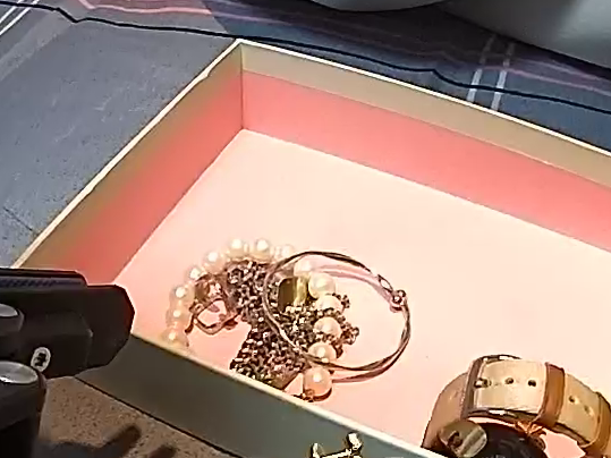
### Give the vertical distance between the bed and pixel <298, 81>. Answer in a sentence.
It's 34 mm up.

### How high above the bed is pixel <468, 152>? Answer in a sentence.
It's 21 mm up.

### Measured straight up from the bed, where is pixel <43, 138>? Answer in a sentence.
Its height is 0 mm.

